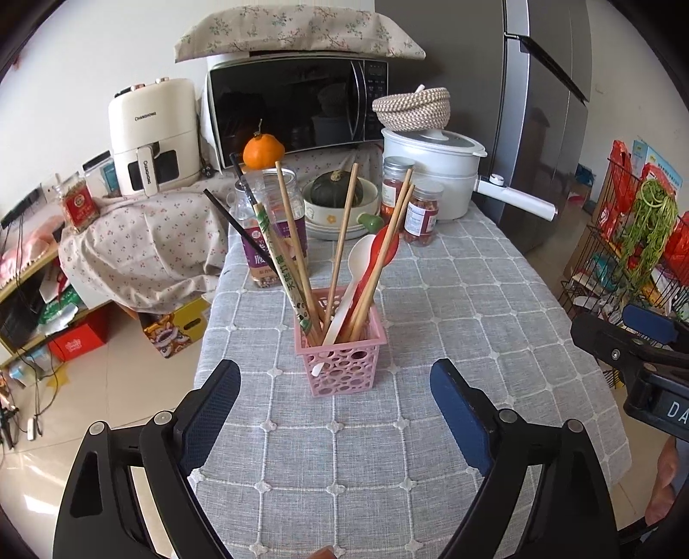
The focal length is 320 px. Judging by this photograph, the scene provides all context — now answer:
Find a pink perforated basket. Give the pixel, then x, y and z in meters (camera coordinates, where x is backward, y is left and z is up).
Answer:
(349, 374), at (-0.258, -0.013, -0.085)

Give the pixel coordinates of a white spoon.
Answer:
(358, 262)

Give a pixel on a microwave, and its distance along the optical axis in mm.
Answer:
(297,112), 518 mm

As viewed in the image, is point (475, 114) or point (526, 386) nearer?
point (526, 386)

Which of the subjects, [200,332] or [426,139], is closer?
[426,139]

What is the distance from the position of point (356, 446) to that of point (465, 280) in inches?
12.73

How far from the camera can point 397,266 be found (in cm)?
44.7

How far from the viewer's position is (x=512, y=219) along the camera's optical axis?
0.667 m

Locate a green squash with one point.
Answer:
[338, 202]

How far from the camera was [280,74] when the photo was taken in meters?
0.428

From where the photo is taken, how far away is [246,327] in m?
0.359

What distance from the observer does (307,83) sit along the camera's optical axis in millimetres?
470

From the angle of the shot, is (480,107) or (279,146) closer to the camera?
(279,146)

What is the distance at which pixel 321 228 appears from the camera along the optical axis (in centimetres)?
46.7

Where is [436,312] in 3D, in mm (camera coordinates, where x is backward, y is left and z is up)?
(-372, -147, -33)

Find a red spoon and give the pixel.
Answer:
[392,250]

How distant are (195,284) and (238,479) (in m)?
0.551

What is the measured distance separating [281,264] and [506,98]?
68.8cm

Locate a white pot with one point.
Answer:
(431, 172)

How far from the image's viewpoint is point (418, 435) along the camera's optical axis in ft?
0.803

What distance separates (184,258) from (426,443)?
65.4 centimetres

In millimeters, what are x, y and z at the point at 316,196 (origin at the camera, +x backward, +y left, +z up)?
(-462, 37, 172)

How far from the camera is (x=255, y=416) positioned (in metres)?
0.264
